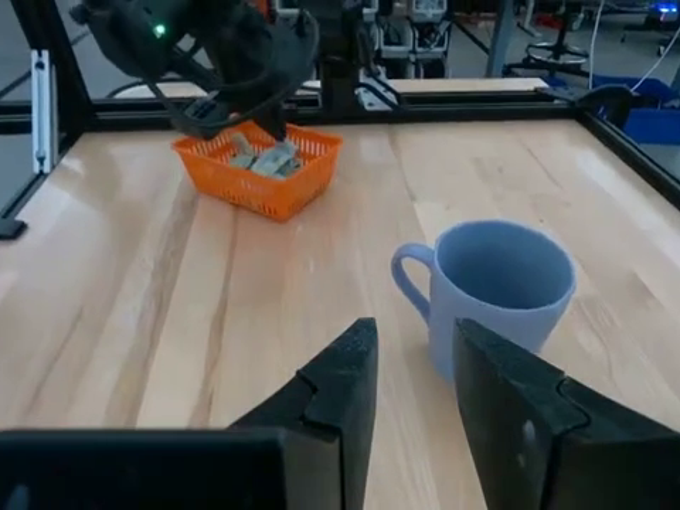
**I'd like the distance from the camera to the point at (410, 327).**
Its depth is about 36.6 cm.

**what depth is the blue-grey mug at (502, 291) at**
Around 32.0 cm.

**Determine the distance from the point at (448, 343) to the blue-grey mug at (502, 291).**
Looks like 6.1 cm.

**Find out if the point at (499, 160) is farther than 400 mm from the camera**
yep

